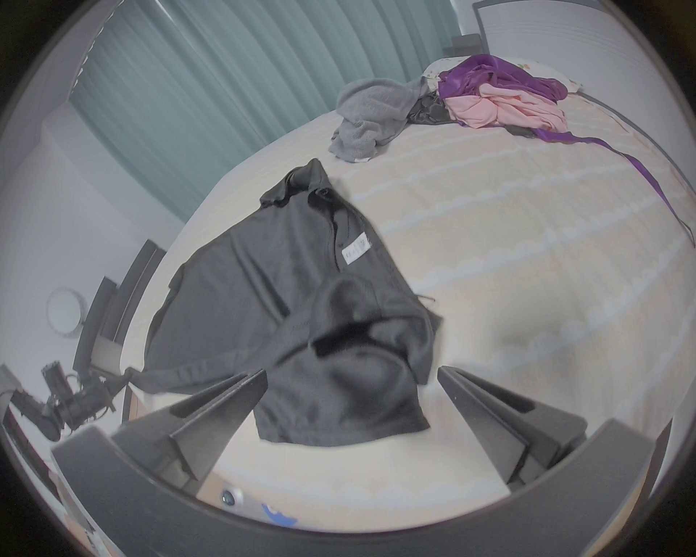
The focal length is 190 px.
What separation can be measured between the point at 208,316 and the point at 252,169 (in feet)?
2.51

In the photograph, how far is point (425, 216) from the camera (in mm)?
182

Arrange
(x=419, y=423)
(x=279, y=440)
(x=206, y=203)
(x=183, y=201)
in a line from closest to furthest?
(x=419, y=423)
(x=279, y=440)
(x=206, y=203)
(x=183, y=201)

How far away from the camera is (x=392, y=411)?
0.10 metres

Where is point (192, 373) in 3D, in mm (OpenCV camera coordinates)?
(-217, 133, 200)

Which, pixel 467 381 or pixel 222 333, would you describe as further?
pixel 222 333

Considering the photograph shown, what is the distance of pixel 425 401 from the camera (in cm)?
10.4

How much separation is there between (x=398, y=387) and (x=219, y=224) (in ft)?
1.94

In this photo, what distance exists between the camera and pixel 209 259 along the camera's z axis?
1.158 ft

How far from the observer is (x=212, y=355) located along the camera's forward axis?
7.94 inches

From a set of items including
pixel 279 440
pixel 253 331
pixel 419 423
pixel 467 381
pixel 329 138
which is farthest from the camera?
pixel 329 138

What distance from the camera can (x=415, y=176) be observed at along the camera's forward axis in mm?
223

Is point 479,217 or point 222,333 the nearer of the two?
point 479,217

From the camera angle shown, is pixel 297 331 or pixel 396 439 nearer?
pixel 396 439

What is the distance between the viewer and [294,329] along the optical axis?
16.0 cm

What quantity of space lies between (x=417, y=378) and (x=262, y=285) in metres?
0.20

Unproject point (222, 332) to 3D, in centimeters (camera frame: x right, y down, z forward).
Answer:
(-16.7, 7.1, 21.7)

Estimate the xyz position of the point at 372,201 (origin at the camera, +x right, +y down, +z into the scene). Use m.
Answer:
(0.032, -0.098, 0.228)

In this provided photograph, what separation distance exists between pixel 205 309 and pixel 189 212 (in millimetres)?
2444

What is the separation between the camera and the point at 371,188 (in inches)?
9.61

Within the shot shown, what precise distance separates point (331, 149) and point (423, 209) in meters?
0.26

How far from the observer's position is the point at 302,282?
19.7 centimetres

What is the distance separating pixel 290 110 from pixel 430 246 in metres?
1.60
